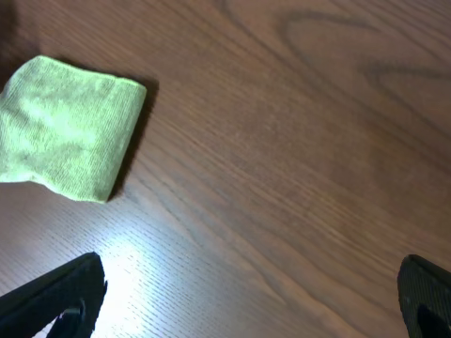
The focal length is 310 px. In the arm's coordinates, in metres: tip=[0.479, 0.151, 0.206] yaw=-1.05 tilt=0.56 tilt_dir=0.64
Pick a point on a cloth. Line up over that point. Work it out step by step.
Cloth: at (46, 137)
Where the gripper would land: (264, 229)
Offset right in the picture: about -0.221 m
Offset up in the picture: about 0.092 m
Picture right, in the arm's axes = (cos(yaw), sin(yaw)) = (cos(-1.05), sin(-1.05)) = (0.498, -0.867)
Picture up, in the arm's axes = (-sin(yaw), cos(yaw)) = (0.867, 0.498)
Move = offset right * picture right + offset up * picture up = -0.221 * (0.498, -0.867) + 0.092 * (0.867, 0.498) = (-0.030, 0.237) m
Goal = tip + move = (0.479, 0.151) + (-0.030, 0.237) = (0.449, 0.388) m
Distance to move = sqrt((-0.030)^2 + 0.237^2) = 0.239 m
Lined up to begin with (within 0.02 m)? 0.239 >= 0.02, so no
